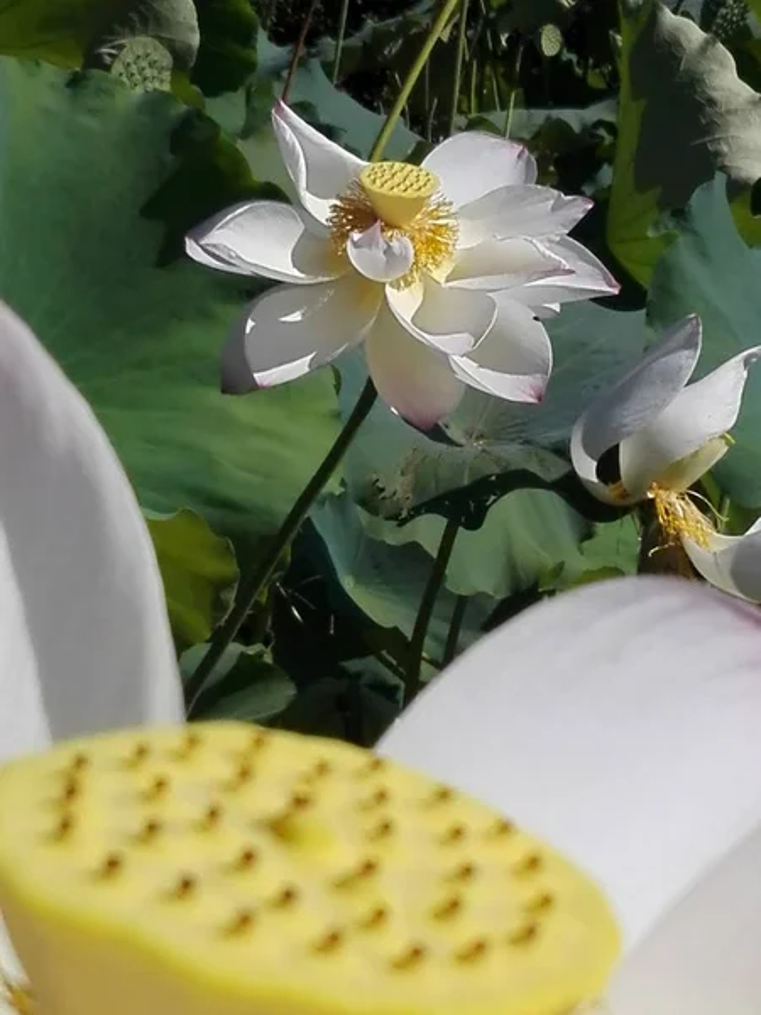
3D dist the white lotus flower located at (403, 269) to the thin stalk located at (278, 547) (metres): 0.160
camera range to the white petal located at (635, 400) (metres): 1.074
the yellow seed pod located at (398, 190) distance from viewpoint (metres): 1.064
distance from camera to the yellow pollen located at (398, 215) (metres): 1.067
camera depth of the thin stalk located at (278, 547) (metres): 1.105
